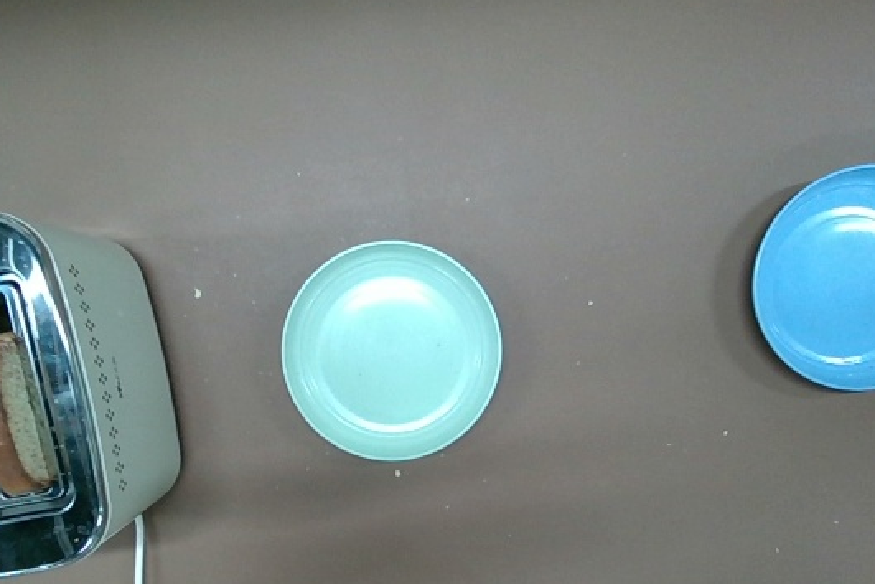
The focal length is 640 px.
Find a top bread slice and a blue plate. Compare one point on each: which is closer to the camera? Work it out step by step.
Top bread slice: pixel (5, 413), depth ≈ 39.7 cm
Blue plate: pixel (826, 264), depth ≈ 57.2 cm
Comparison: 39.7 < 57.2
Closer to the camera: top bread slice
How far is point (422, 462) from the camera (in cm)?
60.9
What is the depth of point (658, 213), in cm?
57.9
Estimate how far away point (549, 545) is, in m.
0.615
